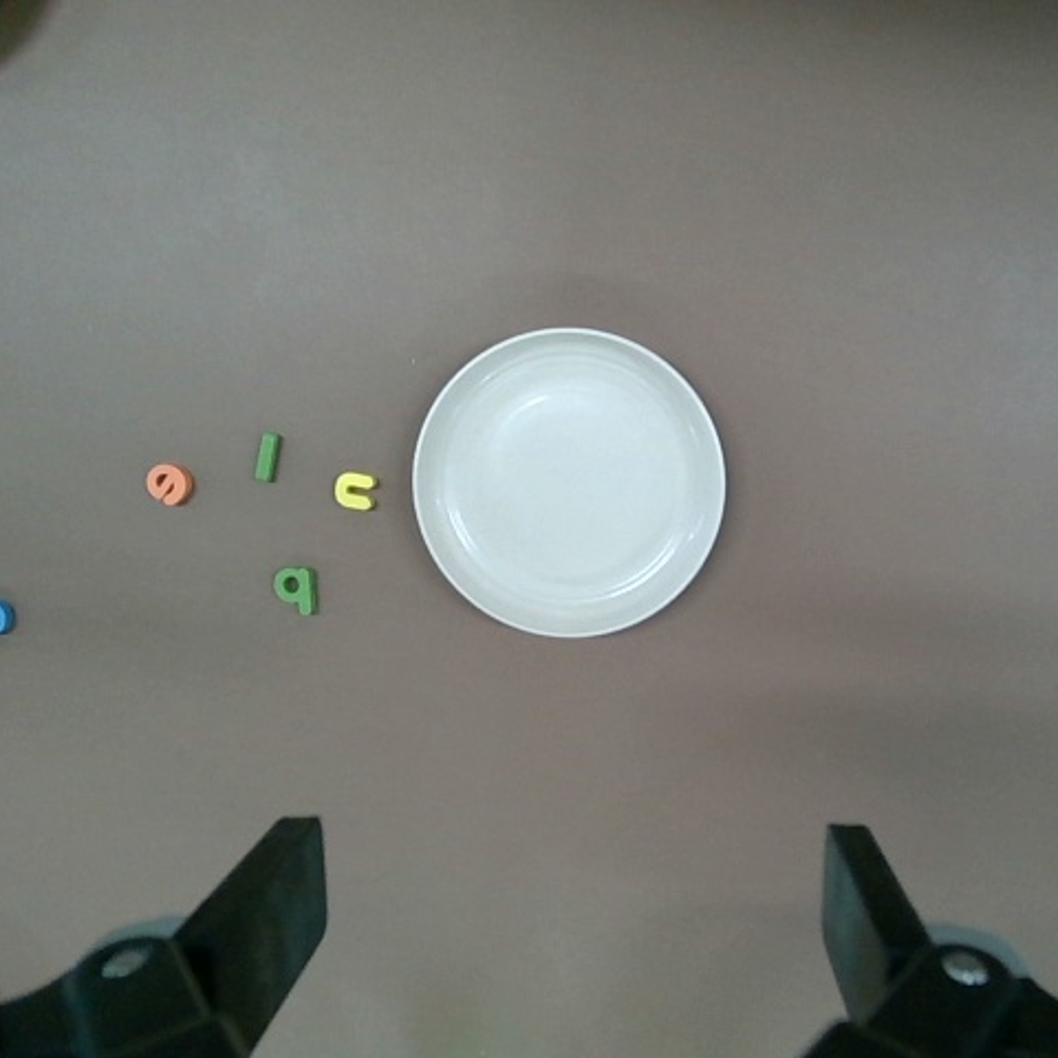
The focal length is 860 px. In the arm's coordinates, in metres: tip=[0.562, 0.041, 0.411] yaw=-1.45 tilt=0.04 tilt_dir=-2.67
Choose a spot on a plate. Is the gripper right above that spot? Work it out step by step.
Plate: at (567, 468)
Where the gripper would land: (607, 528)
Error right in the image ≈ -0.025 m
Error up in the image ≈ 0.040 m
Image right, in the arm's axes = (cos(yaw), sin(yaw)) = (cos(-1.45), sin(-1.45)) = (0.121, -0.993)
Image up, in the arm's axes = (-sin(yaw), cos(yaw)) = (0.993, 0.121)
Move = error right × image right + error up × image up = -0.025 × (0.121, -0.993) + 0.040 × (0.993, 0.121) = (0.037, 0.030) m
Target = tip + move = (0.562, 0.041) + (0.037, 0.030) = (0.599, 0.071) m
Length of the move = √(0.037² + 0.030²) = 0.048 m
Lined up (within 0.02 m)? 0.048 ≥ 0.02, so no
